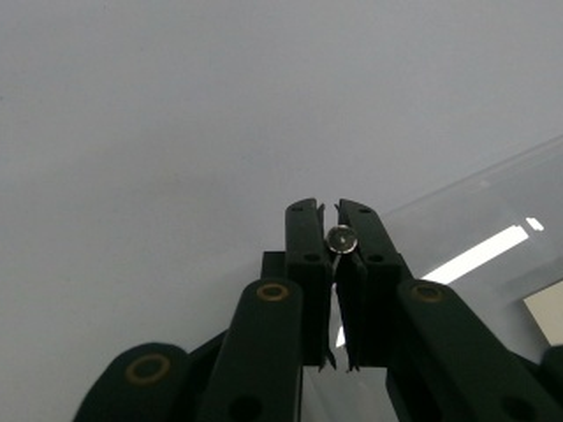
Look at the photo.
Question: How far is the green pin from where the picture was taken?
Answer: Green pin not found.

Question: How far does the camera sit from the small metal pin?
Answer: Roughly 9 cm.

